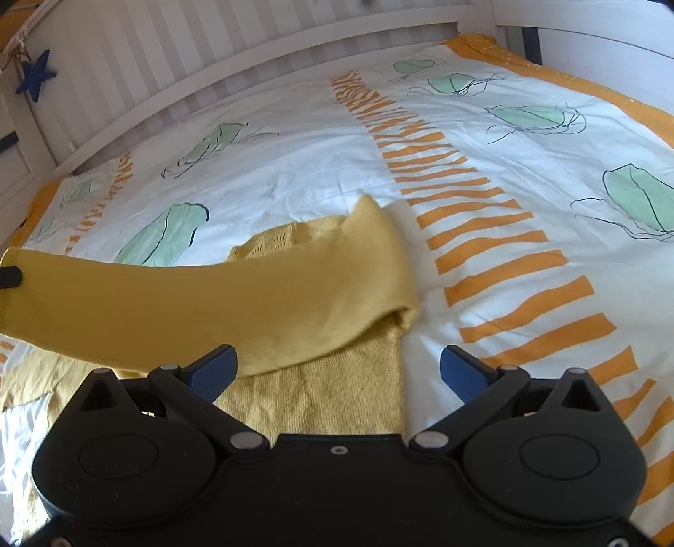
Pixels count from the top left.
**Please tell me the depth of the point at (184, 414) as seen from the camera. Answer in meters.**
approx. 0.063 m

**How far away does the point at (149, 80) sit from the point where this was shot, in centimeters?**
approx. 85.0 cm

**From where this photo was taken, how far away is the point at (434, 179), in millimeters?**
approx. 322 mm

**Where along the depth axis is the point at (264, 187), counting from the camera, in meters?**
approx. 0.427 m

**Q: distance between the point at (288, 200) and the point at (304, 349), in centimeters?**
approx. 22.4 cm

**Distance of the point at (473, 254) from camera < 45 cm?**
yes

